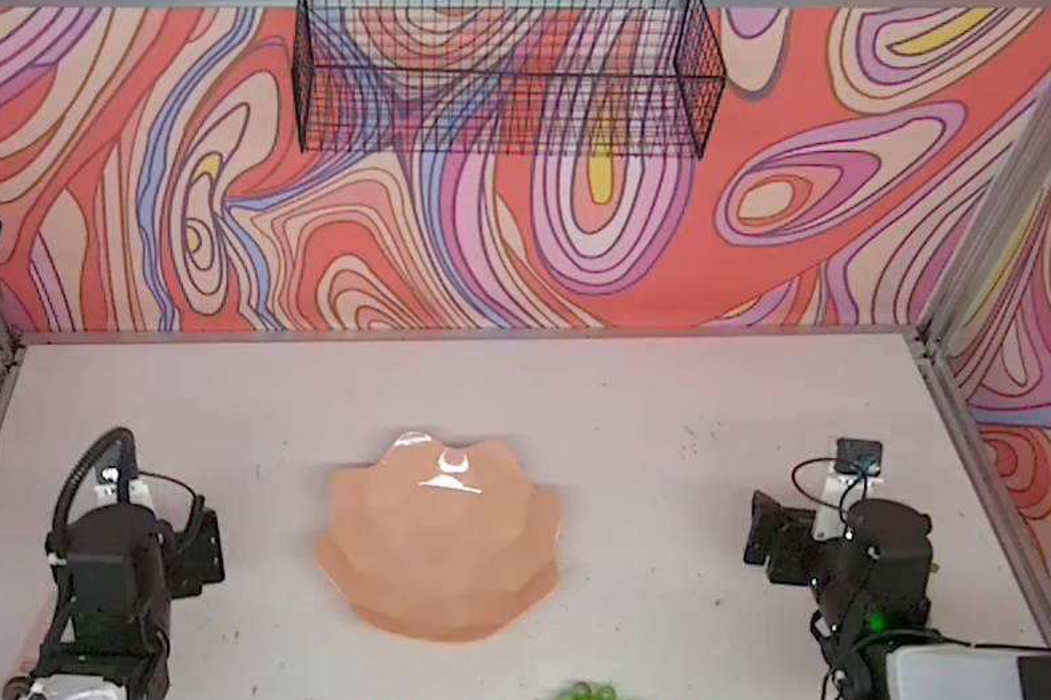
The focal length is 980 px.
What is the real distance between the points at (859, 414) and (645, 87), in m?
0.473
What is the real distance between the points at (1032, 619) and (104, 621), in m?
0.901
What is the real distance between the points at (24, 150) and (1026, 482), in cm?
117.7
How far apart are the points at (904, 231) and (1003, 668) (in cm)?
75.1
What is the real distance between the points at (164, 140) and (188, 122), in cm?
3.8
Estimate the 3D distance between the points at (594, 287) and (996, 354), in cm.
48.4
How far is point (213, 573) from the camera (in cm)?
86.2
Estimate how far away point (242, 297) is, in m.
1.231
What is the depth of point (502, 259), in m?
1.204
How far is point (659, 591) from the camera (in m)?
1.013
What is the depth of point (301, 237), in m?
1.171
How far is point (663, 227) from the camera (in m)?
1.175
